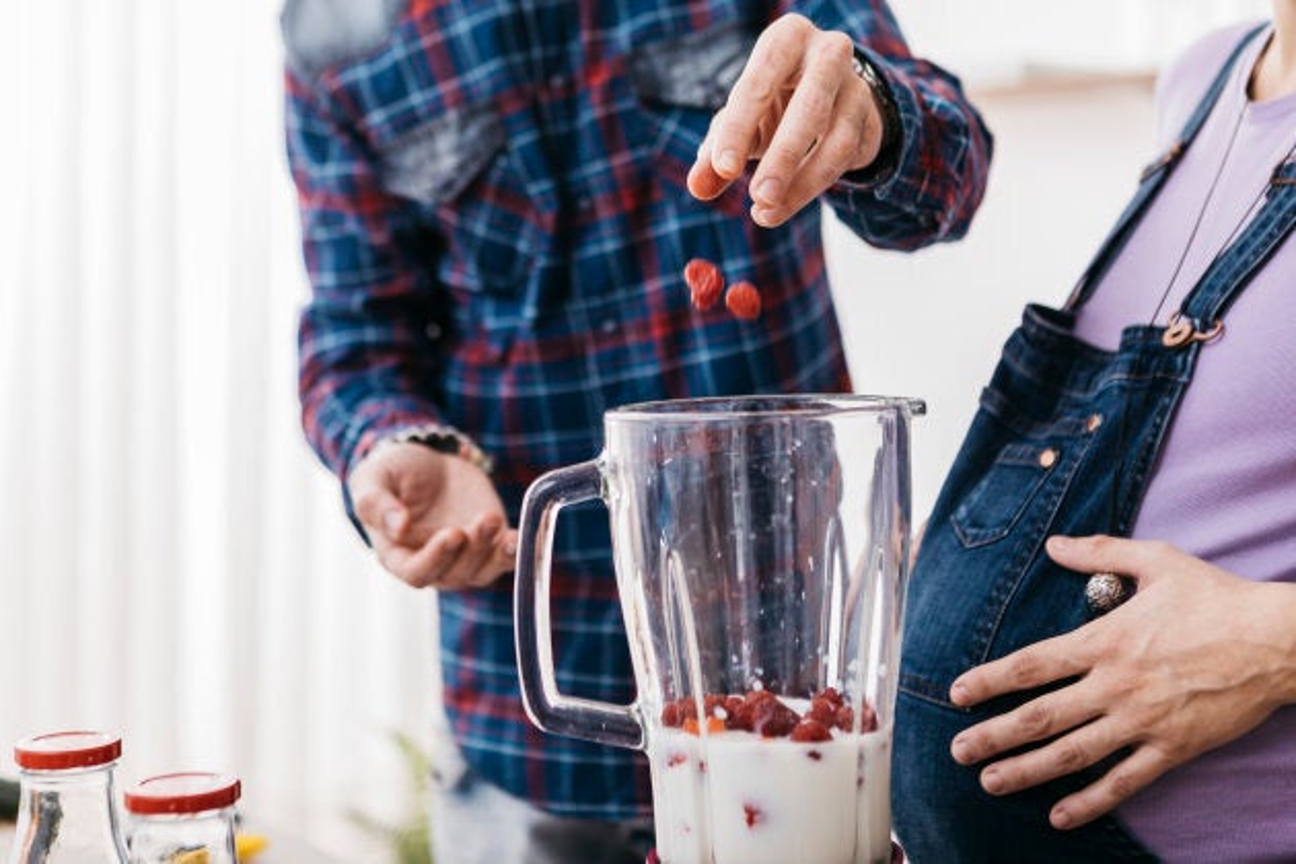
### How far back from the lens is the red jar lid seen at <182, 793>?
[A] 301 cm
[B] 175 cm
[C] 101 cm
C

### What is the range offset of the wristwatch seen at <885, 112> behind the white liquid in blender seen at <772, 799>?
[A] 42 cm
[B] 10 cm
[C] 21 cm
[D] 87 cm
C

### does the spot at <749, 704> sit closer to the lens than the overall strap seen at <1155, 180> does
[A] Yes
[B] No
A

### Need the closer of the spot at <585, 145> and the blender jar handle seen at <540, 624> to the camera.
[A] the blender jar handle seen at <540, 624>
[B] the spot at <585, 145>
A

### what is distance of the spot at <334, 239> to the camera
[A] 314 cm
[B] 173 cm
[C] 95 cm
B

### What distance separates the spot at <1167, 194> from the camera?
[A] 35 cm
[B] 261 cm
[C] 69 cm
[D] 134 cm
D

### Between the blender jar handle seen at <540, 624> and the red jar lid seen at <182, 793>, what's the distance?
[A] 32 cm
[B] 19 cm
B

